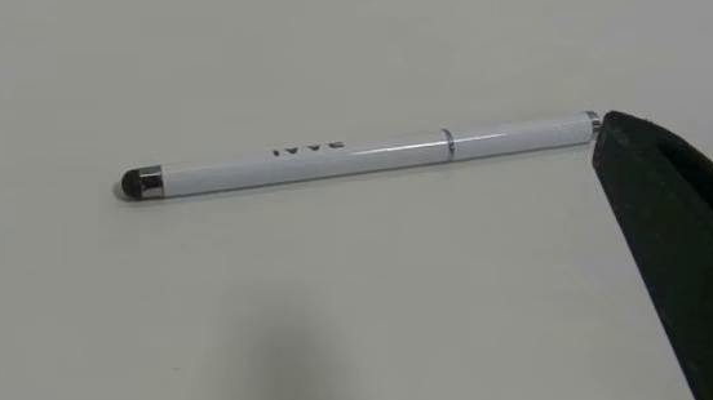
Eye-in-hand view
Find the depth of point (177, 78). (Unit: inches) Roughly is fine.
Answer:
10 inches
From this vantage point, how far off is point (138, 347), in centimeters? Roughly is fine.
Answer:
19 centimeters
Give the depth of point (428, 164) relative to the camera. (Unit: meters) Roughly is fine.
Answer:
0.25 meters
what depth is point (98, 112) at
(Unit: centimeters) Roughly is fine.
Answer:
24 centimeters
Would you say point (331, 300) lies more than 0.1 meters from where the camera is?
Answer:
yes
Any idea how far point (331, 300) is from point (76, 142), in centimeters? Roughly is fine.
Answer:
9 centimeters
